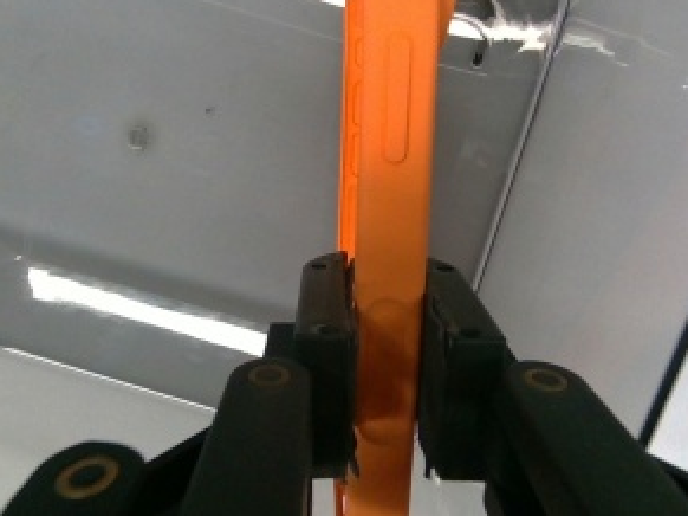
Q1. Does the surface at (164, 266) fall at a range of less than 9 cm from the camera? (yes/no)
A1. no

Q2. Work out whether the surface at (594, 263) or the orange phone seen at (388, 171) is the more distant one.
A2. surface at (594, 263)

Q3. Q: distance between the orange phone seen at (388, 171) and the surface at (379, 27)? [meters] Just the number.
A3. 0.020

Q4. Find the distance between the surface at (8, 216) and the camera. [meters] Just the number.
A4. 0.164

